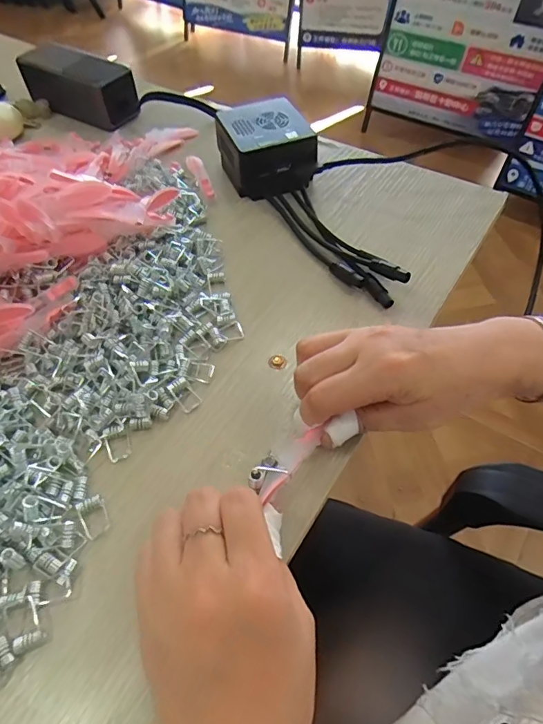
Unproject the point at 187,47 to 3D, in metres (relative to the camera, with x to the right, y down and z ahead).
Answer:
(-0.440, -1.649, 2.449)

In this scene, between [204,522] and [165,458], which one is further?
[165,458]

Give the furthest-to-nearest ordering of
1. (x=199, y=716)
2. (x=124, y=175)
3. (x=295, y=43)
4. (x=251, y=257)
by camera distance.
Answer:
(x=295, y=43), (x=124, y=175), (x=251, y=257), (x=199, y=716)

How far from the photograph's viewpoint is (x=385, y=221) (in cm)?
40.9

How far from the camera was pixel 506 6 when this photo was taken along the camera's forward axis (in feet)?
4.84

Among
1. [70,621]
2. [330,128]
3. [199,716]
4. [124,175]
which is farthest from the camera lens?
[330,128]

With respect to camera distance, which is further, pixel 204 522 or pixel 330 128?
pixel 330 128

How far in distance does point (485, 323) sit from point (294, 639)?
21.1 centimetres

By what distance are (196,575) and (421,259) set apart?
0.29m

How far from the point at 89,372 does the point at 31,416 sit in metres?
0.04

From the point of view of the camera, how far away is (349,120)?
6.131ft

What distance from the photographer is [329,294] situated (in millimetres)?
362

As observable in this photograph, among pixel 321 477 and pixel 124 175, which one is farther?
pixel 124 175

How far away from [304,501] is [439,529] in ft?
0.91

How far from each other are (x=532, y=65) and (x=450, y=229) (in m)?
1.49

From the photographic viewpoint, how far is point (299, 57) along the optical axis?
2132mm

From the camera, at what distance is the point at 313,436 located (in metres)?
0.26

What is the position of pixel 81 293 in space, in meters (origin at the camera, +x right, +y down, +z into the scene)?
(-0.143, -0.052, 0.354)

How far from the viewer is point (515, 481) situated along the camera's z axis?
38.6cm

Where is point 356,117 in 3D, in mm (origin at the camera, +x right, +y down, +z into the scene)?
(334, -963, 1843)

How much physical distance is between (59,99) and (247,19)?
2.21m

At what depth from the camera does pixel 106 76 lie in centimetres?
49.4

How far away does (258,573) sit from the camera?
190 millimetres
